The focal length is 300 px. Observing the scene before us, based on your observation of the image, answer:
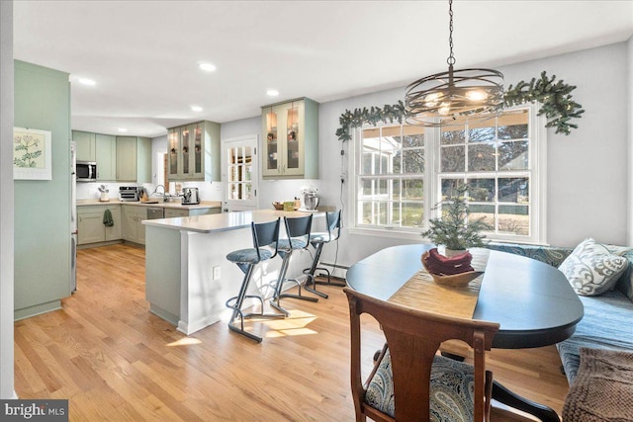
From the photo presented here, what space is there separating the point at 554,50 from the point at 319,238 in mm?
2763

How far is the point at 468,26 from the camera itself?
2273 millimetres

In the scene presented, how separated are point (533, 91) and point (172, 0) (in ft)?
10.0

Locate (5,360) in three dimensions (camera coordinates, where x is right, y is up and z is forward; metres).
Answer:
(-1.49, -0.72, 1.46)

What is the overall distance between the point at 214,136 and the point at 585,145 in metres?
5.07

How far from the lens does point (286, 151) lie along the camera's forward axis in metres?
4.26

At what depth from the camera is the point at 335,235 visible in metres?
3.66

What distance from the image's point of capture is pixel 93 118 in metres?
5.07

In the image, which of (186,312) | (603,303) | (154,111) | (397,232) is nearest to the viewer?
(603,303)

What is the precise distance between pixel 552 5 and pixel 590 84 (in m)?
1.03

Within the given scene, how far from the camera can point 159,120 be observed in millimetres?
5301

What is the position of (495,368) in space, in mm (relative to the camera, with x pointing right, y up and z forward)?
(1229, -1082, 2094)

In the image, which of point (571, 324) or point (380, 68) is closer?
point (571, 324)

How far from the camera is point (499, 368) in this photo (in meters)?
2.09

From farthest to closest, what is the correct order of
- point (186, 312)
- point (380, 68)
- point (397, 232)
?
point (397, 232) > point (380, 68) > point (186, 312)

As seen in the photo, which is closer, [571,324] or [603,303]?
[571,324]

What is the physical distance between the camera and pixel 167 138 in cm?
611

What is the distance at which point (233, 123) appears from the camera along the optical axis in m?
5.34

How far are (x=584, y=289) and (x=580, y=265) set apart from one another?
0.20 meters

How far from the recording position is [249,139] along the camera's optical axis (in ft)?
16.6

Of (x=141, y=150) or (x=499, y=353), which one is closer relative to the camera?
(x=499, y=353)

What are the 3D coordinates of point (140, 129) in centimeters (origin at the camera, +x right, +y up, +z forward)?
(-352, 163, 610)

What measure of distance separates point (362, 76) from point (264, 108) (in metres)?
1.72
